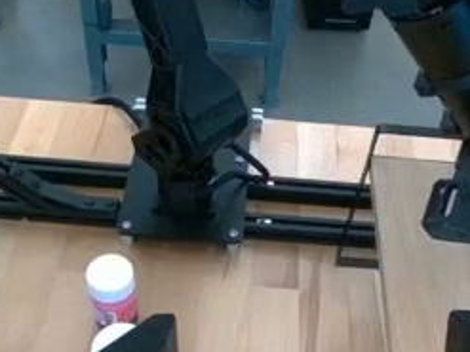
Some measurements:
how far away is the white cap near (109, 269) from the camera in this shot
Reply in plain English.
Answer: The white cap near (109, 269) sits about 50.5 centimeters away.
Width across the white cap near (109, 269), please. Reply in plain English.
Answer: About 3.8 centimeters, judging by the image.
